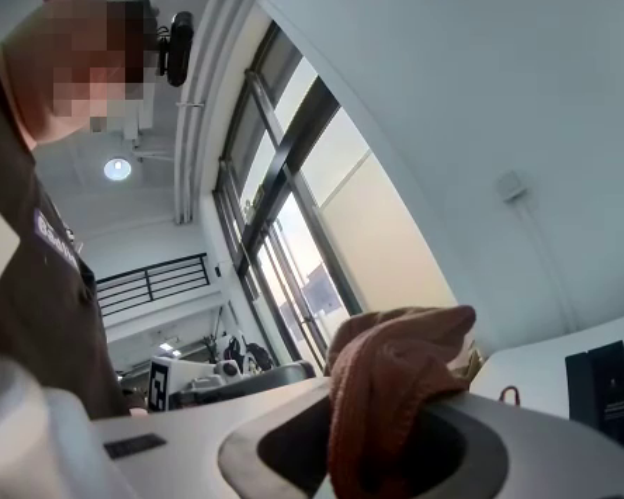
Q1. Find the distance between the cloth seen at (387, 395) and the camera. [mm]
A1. about 64 mm

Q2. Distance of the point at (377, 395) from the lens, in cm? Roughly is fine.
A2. about 7 cm

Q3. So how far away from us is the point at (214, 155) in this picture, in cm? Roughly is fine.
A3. about 391 cm

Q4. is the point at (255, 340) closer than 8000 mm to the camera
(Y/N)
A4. Y

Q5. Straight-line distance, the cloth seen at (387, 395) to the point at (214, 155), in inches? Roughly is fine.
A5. about 184 in

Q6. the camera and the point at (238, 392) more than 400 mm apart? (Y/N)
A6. N

